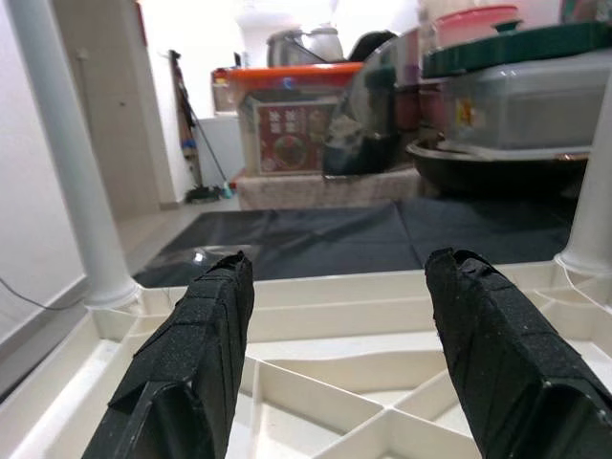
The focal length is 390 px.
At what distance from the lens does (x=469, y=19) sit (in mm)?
905

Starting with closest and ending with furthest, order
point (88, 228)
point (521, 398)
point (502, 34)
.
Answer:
point (521, 398) → point (88, 228) → point (502, 34)

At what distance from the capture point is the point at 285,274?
0.467 meters

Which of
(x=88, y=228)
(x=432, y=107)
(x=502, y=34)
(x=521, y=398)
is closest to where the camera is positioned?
(x=521, y=398)

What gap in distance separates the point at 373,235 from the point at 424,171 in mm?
302

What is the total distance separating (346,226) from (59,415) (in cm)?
45.2

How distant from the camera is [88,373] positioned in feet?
0.978

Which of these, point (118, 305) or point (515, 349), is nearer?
point (515, 349)

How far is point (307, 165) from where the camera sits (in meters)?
1.073

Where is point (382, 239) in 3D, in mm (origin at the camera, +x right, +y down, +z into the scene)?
(107, 16, 564)

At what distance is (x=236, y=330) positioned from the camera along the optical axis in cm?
8.6

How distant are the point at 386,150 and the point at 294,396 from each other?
921mm

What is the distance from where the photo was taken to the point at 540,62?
2.102 ft

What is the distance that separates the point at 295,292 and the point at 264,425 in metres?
0.147

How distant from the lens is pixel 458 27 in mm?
942

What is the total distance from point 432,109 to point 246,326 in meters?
1.072

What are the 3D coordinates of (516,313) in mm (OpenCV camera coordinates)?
(38, 15, 70)

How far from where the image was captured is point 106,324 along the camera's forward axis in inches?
13.58

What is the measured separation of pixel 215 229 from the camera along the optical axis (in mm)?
659

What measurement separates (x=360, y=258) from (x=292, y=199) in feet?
1.918

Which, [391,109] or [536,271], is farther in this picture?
[391,109]

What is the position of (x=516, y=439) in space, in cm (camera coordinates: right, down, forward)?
(3.5, 3.5, 6.6)
